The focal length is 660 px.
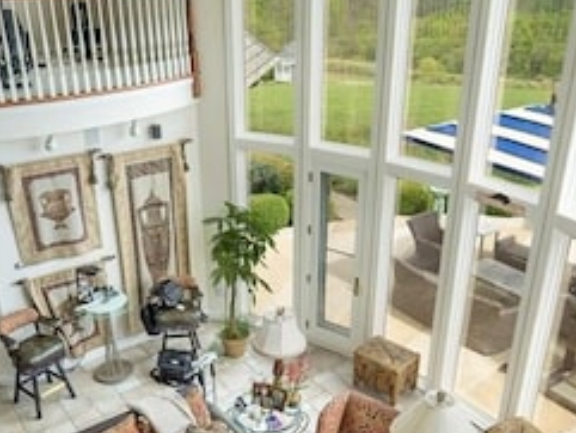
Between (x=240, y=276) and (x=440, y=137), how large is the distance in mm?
2633

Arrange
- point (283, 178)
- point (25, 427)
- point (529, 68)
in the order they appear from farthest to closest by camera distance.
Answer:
point (283, 178) > point (25, 427) > point (529, 68)

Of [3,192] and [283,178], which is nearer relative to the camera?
[3,192]

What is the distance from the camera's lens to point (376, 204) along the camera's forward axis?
6763 mm

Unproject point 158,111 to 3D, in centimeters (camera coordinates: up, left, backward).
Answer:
(107, 134, -689)

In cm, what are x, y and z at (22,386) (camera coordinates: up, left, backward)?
(-182, 282, -690)

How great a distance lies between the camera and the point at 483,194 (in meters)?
5.84

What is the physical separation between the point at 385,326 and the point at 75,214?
359 centimetres

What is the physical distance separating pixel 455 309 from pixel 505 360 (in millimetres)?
705

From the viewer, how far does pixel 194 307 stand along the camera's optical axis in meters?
7.41

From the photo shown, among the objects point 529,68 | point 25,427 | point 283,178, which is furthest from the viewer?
point 283,178

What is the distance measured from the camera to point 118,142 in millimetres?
7083

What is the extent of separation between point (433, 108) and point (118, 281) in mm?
3928

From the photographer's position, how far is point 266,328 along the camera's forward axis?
17.8 ft

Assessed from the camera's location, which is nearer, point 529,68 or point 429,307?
point 529,68

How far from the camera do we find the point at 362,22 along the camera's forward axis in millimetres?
6429

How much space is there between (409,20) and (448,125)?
1008mm

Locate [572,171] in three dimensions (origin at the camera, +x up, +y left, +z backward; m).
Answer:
(0.34, -2.19, -5.14)

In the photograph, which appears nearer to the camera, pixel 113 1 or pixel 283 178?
pixel 113 1

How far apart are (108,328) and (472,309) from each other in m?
3.89

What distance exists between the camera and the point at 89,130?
22.4ft

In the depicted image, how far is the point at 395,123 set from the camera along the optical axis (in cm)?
645

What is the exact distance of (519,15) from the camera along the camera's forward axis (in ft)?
17.7
